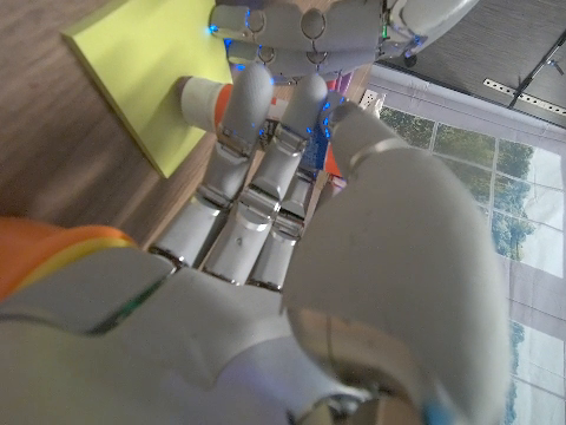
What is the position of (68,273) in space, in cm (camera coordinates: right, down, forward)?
(-4.8, 1.3, 6.7)

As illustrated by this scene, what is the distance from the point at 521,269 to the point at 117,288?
922 millimetres

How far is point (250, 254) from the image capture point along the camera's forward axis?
0.346 ft

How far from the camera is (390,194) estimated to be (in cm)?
5.8

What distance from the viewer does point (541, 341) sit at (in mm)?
582

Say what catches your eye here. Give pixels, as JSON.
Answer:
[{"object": "note", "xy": [147, 73]}, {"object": "stick", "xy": [202, 99]}]

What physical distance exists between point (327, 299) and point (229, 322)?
2.5 centimetres

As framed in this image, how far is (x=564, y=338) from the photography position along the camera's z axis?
0.57m

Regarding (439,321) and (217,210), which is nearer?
(439,321)

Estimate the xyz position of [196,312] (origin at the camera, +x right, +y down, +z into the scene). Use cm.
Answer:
(-2.0, 2.2, 6.6)

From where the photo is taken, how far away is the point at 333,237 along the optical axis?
0.202ft

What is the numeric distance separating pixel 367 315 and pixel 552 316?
906 mm

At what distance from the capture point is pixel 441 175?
5.7 centimetres

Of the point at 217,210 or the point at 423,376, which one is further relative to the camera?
the point at 217,210

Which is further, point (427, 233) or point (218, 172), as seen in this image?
point (218, 172)

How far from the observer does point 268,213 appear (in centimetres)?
11.0

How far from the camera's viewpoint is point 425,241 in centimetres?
5.0
